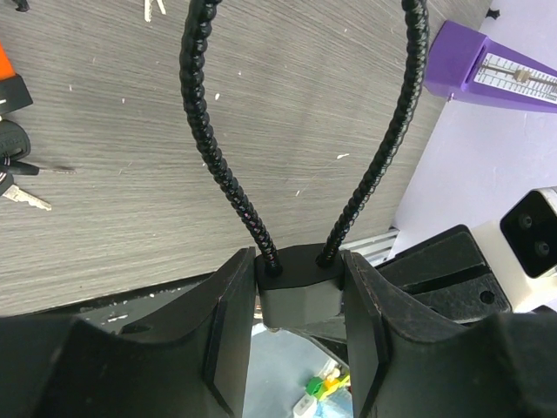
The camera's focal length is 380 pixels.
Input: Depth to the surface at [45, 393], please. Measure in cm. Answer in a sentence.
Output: Its depth is about 3.2 cm.
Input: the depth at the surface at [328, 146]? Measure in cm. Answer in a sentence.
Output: The surface at [328, 146] sits about 48.1 cm away.
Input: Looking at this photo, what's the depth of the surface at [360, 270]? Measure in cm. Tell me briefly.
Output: Estimated at 11.1 cm.
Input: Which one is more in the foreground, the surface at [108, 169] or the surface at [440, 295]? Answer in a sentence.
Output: The nearer one is the surface at [440, 295].
